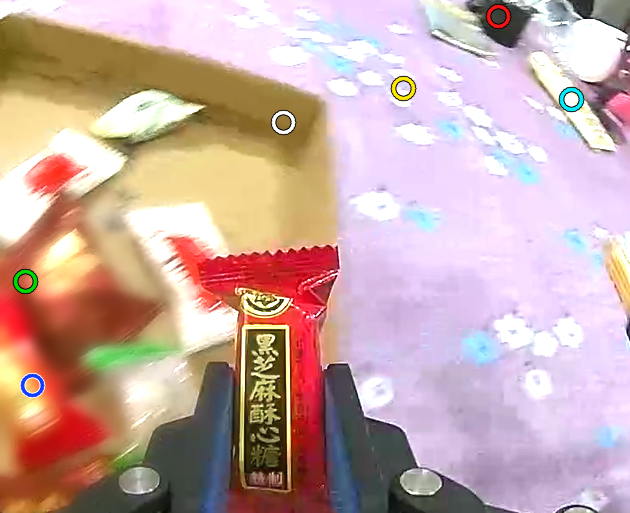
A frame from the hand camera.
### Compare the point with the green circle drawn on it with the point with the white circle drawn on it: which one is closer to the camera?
the point with the green circle drawn on it

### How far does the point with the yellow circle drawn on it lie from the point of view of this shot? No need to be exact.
approximately 41 centimetres

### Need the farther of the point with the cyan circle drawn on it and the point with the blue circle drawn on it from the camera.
the point with the cyan circle drawn on it

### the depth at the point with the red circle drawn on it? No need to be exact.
approximately 57 centimetres

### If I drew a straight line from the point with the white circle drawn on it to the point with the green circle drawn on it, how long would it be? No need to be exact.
approximately 18 centimetres

